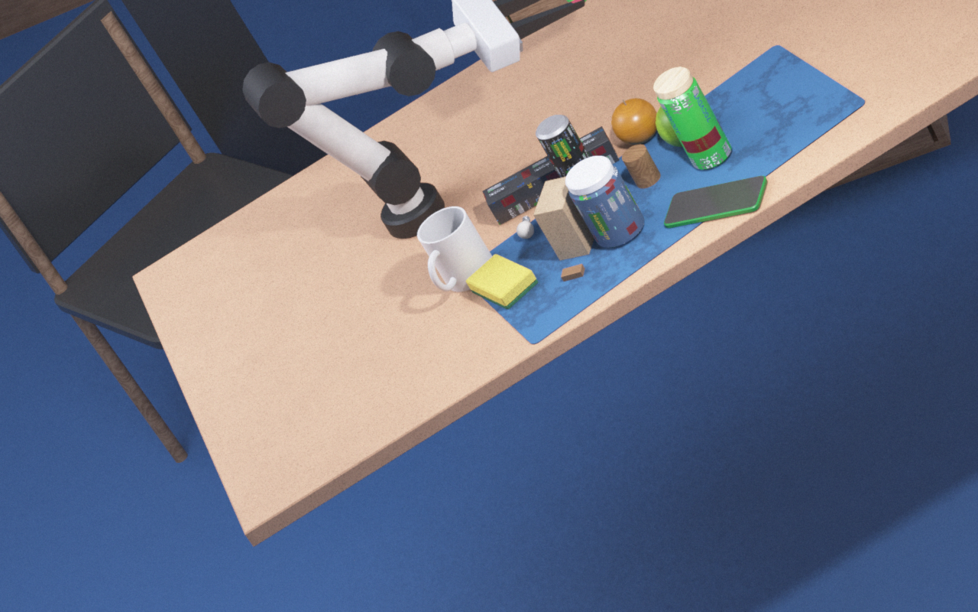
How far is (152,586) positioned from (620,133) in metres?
1.697

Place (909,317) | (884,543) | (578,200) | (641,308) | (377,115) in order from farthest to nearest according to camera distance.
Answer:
1. (377,115)
2. (641,308)
3. (909,317)
4. (884,543)
5. (578,200)

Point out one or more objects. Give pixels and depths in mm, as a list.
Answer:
- sponge (501, 281): 4379 mm
- cylinder (641, 166): 4413 mm

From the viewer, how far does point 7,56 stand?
7.810m

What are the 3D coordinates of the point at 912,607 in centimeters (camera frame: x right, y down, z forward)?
(66.1, 47.0, 477.4)

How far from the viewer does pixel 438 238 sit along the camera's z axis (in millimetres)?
4476

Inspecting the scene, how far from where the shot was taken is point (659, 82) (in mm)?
4342

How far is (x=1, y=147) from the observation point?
18.557ft

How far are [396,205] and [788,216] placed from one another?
51.03 inches

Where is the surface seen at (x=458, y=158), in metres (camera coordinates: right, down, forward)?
(-0.048, -0.228, 4.743)

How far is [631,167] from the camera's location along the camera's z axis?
4.416m

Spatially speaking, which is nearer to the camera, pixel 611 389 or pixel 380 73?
pixel 380 73

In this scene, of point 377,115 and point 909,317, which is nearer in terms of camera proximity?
point 909,317

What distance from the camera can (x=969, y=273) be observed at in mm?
5334

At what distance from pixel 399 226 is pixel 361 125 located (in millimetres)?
2109

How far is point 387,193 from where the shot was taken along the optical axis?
4583mm

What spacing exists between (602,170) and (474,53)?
245.1cm

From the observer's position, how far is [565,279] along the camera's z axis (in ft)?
14.270
